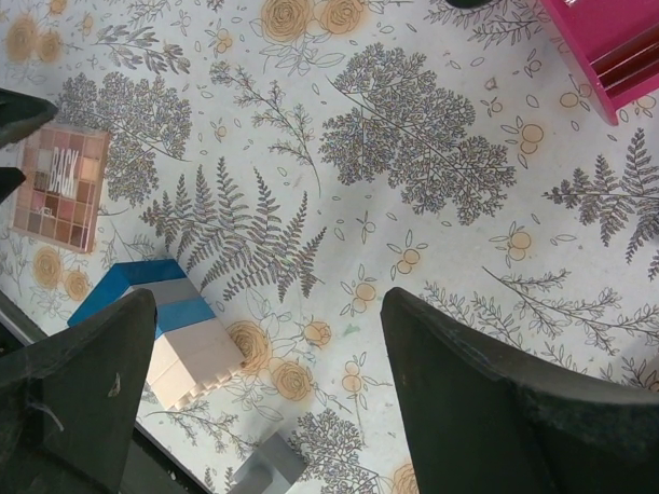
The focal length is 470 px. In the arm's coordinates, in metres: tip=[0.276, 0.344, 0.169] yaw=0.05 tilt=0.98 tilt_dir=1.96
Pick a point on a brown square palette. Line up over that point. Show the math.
Brown square palette: pixel (65, 153)
Where the gripper would land: (385, 273)
Offset right in the picture ≈ -0.274 m
Offset up in the picture ≈ 0.101 m
Picture right, in the arm's axes = (cos(yaw), sin(yaw)) = (cos(0.05), sin(0.05)) = (0.999, 0.050)
Picture up, in the arm's axes = (-sin(yaw), cos(yaw)) = (-0.050, 0.999)
Move = offset right * picture right + offset up * picture up = -0.274 * (0.999, 0.050) + 0.101 * (-0.050, 0.999) = (-0.279, 0.087) m
New position = tip + move = (0.276, 0.344) + (-0.279, 0.087) = (-0.003, 0.431) m
Length of the move = sqrt((-0.279)^2 + 0.087^2) = 0.292 m
Lined up already (within 0.02 m)? 0.292 >= 0.02, so no
